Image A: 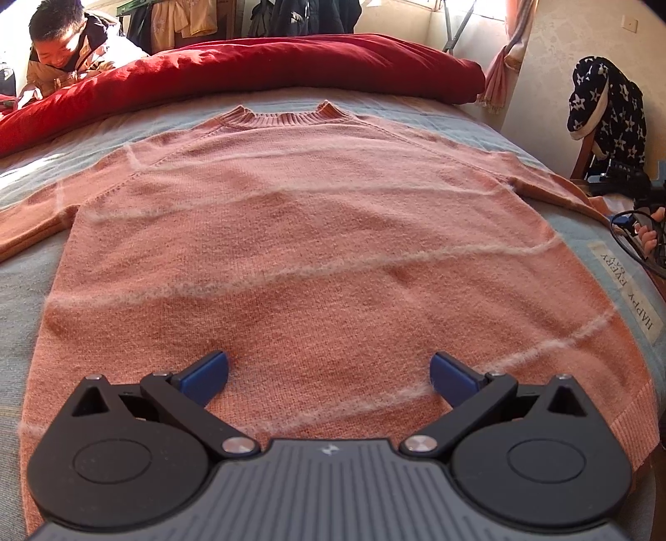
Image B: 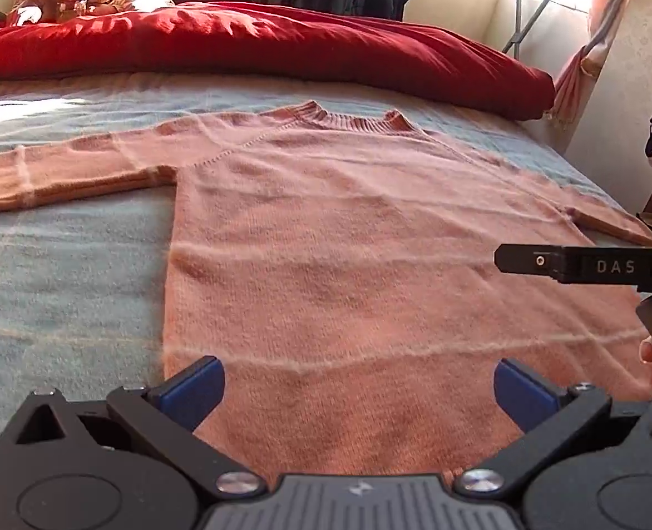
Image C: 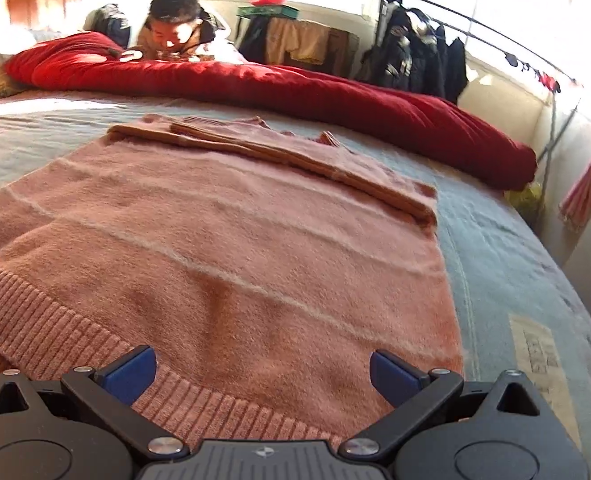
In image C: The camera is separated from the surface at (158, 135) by 431 mm.
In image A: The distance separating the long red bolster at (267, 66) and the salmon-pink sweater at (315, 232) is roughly 534 mm.
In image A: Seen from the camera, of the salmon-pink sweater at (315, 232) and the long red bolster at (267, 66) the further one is the long red bolster.
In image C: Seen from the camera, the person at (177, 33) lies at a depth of 984 mm.
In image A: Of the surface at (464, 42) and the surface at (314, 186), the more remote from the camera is the surface at (464, 42).
